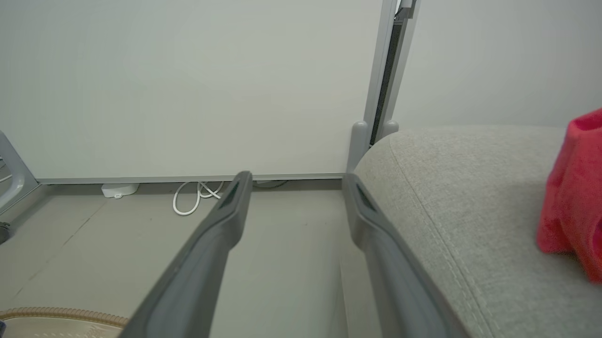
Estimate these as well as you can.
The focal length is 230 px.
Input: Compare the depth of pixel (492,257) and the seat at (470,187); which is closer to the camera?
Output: Closer: pixel (492,257)
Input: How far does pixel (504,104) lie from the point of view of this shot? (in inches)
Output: Estimated at 22.4 in.
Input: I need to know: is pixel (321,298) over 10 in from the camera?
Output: Yes
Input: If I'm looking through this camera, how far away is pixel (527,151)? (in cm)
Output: The camera is 22.7 cm from pixel (527,151).
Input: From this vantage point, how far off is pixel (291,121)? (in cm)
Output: 58.2 cm from the camera.
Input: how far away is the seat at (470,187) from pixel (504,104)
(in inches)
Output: Just about 22.2 in.
